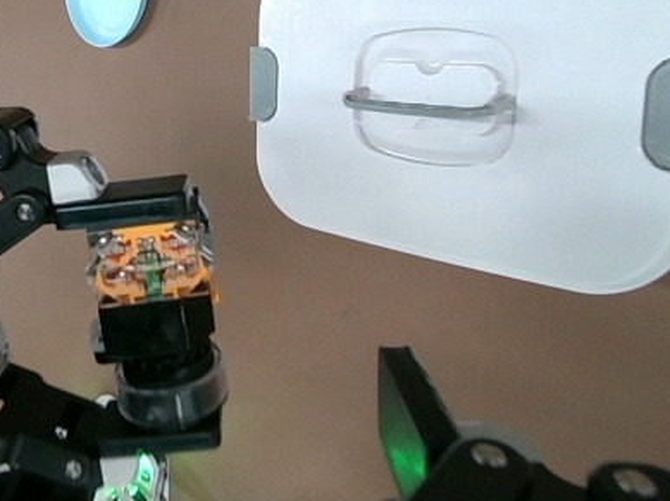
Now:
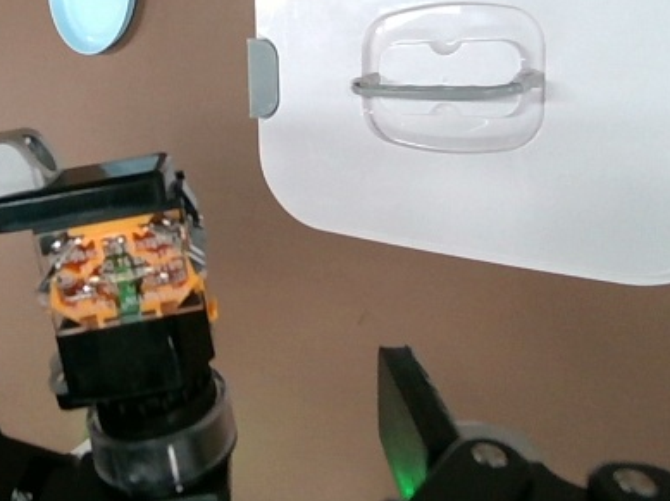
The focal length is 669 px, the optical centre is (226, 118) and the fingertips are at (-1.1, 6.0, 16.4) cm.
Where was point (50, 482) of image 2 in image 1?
[83, 420]
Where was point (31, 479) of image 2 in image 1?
[68, 417]
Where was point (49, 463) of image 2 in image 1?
[81, 407]
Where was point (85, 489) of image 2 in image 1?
[110, 424]
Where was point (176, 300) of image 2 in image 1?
[189, 286]
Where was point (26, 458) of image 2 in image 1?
[64, 402]
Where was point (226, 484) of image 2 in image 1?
[218, 427]
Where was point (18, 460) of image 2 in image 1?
[58, 402]
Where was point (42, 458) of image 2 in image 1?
[76, 403]
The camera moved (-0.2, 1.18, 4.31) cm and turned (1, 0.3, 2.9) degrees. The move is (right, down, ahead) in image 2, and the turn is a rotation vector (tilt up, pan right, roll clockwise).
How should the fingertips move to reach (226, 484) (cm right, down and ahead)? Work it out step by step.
In image 1: (218, 427)
Lens distortion: small
With the camera's turn undone = (218, 427) rotated by (-1, -0.3, -2.9) degrees = (230, 441)
Parallax in y = 441 - 484 = -43 px
Pixels from centre = 441 - 118 = 323 px
Depth = (focal length * move down - pixels from centre * move ahead) / parallax = (669 * 1.18 - 323 * 4.31) / (-43) = (789.42 - 1392.13) / (-43) = -602.71 / (-43) = 14.0 cm
Right of the camera = (x - centre x) * depth / focal length = (226 - 226) * 14.0 / 669 = 0.0 cm
Down from the camera = (y - centre y) * depth / focal length = (484 - 118) * 14.0 / 669 = 7.7 cm
Offset = (right, down, depth) - fingertips = (0.0, 7.7, 14.0) - (-1.1, 6.0, 16.4) = (1.1, 1.7, -2.4) cm
Between the fingers? maybe
